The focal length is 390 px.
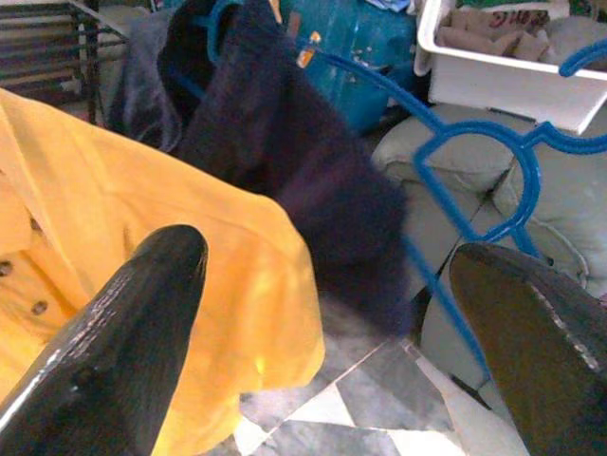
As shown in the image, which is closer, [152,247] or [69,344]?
[69,344]

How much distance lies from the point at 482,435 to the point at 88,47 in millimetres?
1274

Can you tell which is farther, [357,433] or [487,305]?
[357,433]

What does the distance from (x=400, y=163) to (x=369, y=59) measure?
0.18 meters

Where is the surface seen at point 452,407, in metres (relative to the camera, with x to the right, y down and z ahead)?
(0.329, 0.404, 0.853)

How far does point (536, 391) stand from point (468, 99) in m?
0.71

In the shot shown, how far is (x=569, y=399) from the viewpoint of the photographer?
6.1 cm

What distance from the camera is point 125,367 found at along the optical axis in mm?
61

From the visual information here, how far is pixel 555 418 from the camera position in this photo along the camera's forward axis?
0.06 metres

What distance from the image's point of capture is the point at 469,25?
0.59 m

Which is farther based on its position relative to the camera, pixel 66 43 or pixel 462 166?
pixel 66 43

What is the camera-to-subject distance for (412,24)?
2.080 feet

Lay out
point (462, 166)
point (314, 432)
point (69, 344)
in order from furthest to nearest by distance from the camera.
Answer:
point (314, 432)
point (462, 166)
point (69, 344)

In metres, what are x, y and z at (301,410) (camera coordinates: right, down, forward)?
(-0.011, 0.397, 0.824)

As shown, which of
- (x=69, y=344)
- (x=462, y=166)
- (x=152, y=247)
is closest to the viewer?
(x=69, y=344)

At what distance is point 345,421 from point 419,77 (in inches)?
28.23

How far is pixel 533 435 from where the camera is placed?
0.07 meters

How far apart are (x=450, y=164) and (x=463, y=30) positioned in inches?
8.63

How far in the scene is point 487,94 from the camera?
66.5cm

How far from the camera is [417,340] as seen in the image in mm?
892

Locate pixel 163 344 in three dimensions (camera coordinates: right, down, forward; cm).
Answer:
(-2.7, 2.2, 7.3)

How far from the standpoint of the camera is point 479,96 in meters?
0.67

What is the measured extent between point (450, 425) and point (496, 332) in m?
0.90
